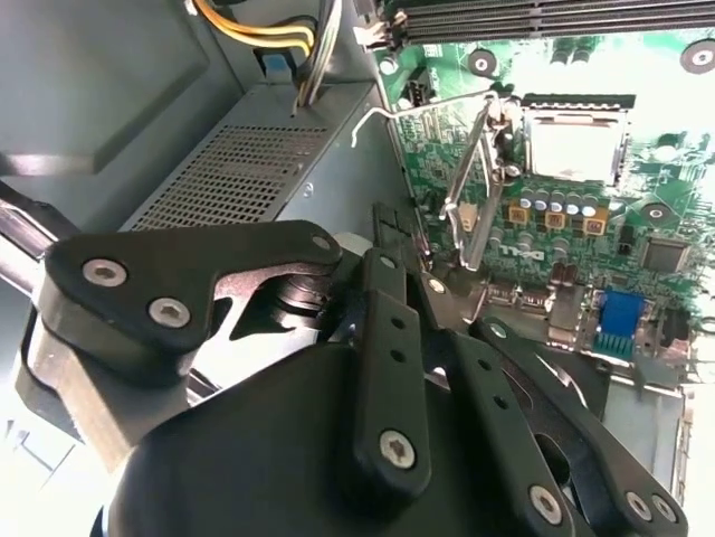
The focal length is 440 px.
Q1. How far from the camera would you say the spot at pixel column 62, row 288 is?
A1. 2.7 in

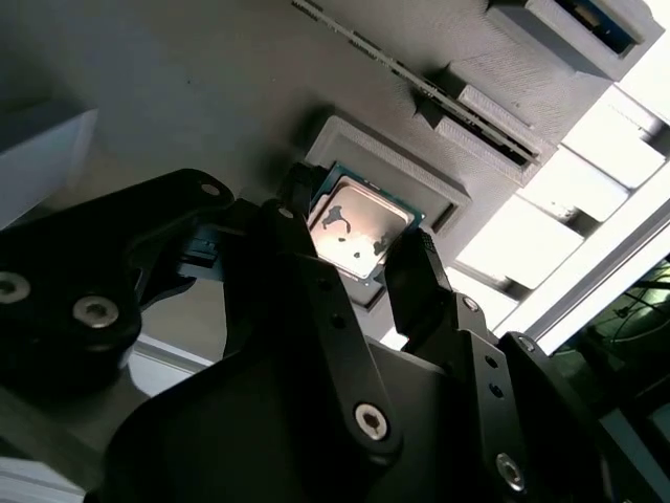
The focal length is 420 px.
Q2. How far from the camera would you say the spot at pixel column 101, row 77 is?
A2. 5.2 in

